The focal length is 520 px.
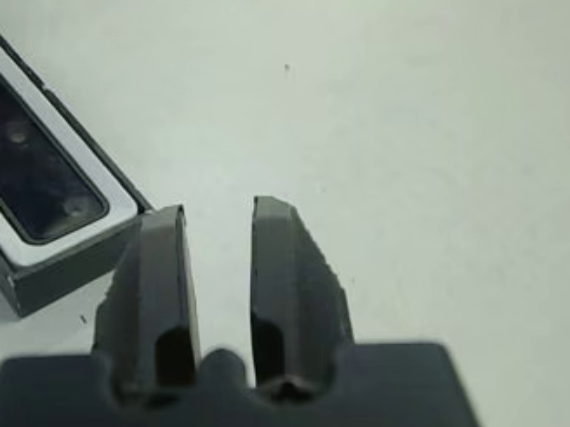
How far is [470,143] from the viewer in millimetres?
277

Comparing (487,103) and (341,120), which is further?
(487,103)

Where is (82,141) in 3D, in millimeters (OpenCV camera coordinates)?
(-71, -25, 176)

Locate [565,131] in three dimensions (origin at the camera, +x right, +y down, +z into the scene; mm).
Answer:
(157, -46, 309)

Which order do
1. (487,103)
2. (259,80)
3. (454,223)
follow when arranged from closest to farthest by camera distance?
(454,223)
(259,80)
(487,103)

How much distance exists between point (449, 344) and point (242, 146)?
0.117 metres

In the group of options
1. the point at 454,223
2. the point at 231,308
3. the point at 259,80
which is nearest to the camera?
the point at 231,308

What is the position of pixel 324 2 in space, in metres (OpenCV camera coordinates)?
(0.024, -0.132, 0.333)

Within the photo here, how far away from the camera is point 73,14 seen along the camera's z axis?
0.260m

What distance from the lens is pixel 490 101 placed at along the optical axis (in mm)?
308

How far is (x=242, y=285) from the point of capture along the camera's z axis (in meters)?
0.185

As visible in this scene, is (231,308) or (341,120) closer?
(231,308)

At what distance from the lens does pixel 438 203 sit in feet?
0.791

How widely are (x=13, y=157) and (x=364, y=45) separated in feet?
0.710

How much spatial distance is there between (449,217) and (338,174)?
0.173 feet

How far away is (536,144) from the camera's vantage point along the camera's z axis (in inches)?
11.48

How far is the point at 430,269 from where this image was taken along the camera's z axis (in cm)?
21.4

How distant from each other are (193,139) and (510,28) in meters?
0.261

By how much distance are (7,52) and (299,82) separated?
0.458 ft

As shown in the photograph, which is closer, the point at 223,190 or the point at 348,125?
the point at 223,190

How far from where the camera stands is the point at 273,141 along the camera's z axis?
0.783 feet

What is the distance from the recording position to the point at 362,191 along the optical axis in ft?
0.764

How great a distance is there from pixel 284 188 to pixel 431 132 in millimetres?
97
